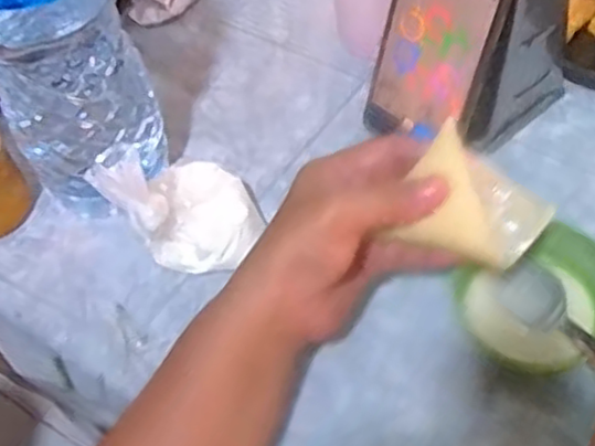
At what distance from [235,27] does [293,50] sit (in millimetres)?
53

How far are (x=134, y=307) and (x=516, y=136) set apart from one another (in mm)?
283

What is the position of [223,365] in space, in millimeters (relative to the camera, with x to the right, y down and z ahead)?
(-35, 70, 382)

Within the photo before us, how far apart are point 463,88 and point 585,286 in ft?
0.473

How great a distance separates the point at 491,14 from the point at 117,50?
0.722ft

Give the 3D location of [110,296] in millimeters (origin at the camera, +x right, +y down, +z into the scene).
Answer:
(-115, 45, 492)

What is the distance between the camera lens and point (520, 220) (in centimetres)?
37.9

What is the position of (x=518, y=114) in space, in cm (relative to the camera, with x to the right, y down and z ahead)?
(15.7, -7.7, 52.6)

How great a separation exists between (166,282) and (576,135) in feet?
0.981

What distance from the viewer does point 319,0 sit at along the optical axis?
64.3 cm

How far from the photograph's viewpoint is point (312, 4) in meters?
0.639

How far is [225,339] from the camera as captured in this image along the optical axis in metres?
0.383

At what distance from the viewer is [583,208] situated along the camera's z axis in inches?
19.22

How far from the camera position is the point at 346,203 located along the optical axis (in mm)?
366

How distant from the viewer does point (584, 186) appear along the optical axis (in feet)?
1.633

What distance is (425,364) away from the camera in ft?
1.444

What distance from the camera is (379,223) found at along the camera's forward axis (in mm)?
369
